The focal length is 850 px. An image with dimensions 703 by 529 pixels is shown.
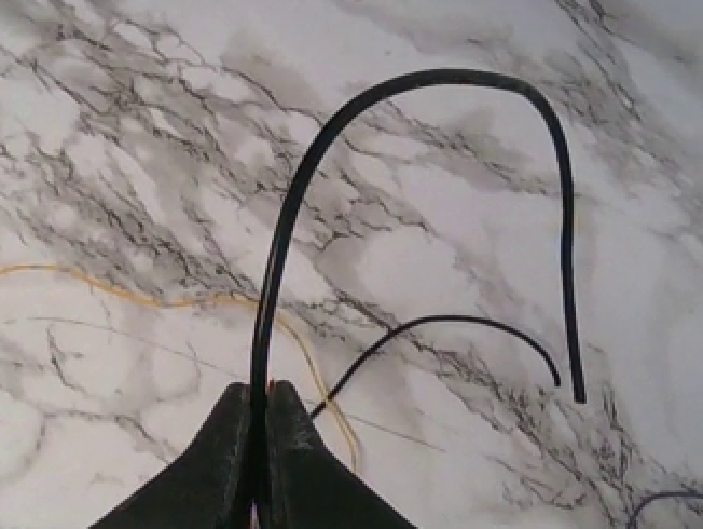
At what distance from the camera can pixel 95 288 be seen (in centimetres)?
36.2

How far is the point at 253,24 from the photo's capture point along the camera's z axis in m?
0.413

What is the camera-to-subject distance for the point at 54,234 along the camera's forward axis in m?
0.367

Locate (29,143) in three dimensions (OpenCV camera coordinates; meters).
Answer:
(-0.147, -0.055, 0.377)

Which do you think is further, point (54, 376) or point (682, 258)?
point (682, 258)

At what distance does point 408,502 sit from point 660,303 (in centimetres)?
15.0

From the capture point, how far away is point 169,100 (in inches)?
15.53

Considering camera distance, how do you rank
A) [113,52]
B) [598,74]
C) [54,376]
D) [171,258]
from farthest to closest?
[598,74]
[113,52]
[171,258]
[54,376]

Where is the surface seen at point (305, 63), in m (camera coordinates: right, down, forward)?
(-0.023, -0.096, 0.411)

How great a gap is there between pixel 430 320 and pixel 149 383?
4.96 inches

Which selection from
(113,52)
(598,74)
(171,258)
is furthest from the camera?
(598,74)

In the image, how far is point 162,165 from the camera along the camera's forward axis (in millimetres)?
384

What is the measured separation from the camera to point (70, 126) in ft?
1.256

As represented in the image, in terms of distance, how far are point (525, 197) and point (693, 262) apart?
0.084 m

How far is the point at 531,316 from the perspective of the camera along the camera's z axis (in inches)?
15.35

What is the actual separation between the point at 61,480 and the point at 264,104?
0.632ft

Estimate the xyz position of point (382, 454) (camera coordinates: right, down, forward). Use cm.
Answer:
(1.3, 8.1, 36.0)

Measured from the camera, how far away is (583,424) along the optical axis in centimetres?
37.9

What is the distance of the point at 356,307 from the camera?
0.378m

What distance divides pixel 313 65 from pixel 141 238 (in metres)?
0.119

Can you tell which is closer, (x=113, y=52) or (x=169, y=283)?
(x=169, y=283)

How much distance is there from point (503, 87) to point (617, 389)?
153mm

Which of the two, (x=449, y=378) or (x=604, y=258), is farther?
(x=604, y=258)
